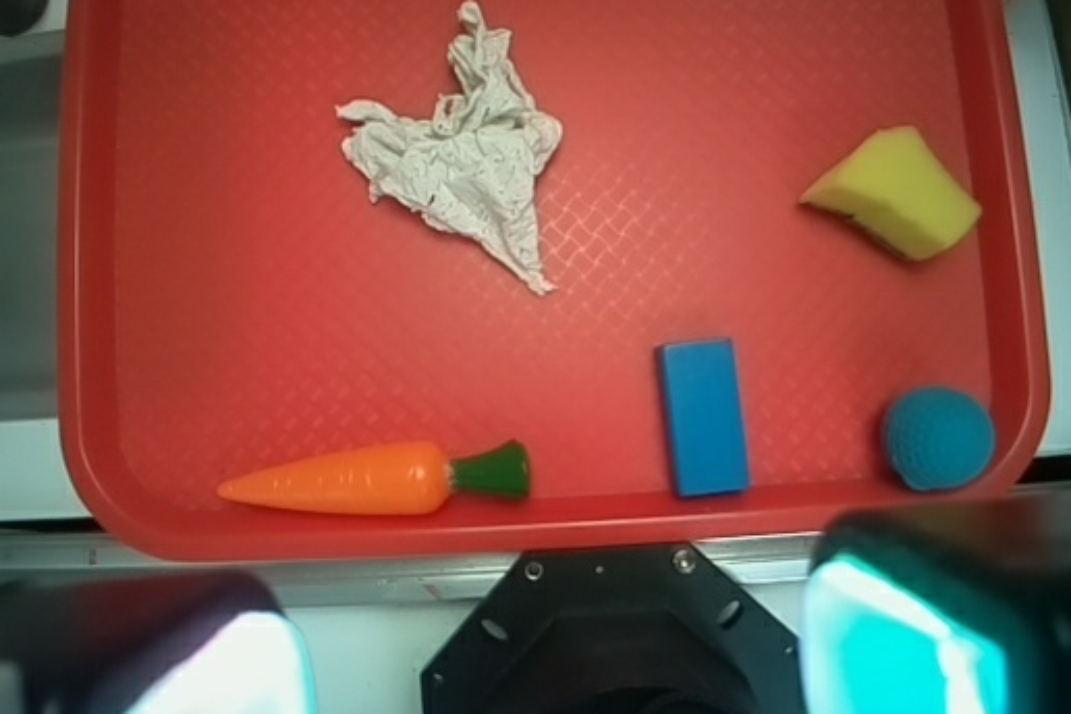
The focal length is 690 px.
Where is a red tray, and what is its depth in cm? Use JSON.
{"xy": [555, 524], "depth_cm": 26.6}
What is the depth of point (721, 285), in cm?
29.3
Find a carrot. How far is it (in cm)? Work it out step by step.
Position in the image: (374, 476)
Edges: (225, 482), (530, 477)
Size in pixels = √((530 - 225)² + (482 - 477)²) = 305 px
Real size ≈ 12.3 cm
Distance = focal length × real size / size in pixels = 690 × 12.3 / 305 = 27.8 cm
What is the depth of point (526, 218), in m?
0.27
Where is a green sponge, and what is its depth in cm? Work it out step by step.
Position in the image: (891, 198)
Edges: (849, 155), (933, 256)
Size in pixels = √((933 - 849)² + (256 - 155)²) = 131 px
Real size ≈ 5.5 cm
Distance = focal length × real size / size in pixels = 690 × 5.5 / 131 = 29.0 cm
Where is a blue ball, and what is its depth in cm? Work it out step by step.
Position in the image: (941, 436)
Edges: (883, 438), (995, 438)
Size in pixels = 995 - 883 = 112 px
Real size ≈ 4.4 cm
Distance = focal length × real size / size in pixels = 690 × 4.4 / 112 = 27.1 cm
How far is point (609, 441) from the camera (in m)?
0.29
